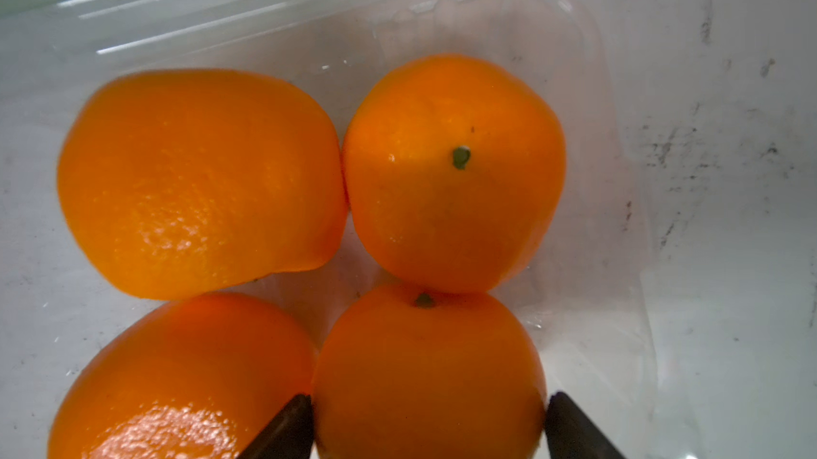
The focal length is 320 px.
> Quick check: is the end effector to the left of the container near 159,5? Reply YES or NO.
NO
> Is the container near 159,5 supposed to come closer to the camera or go farther from the camera to get to the glossy bright-orange orange near 204,196?
Closer
> In this wrist photo, which way must the glossy bright-orange orange near 204,196 be shifted sideways to sit at the horizontal centre?
Right
> Hey, in this wrist-cam shot, is the container near 159,5 down or up from the glossy bright-orange orange near 204,196?
Up
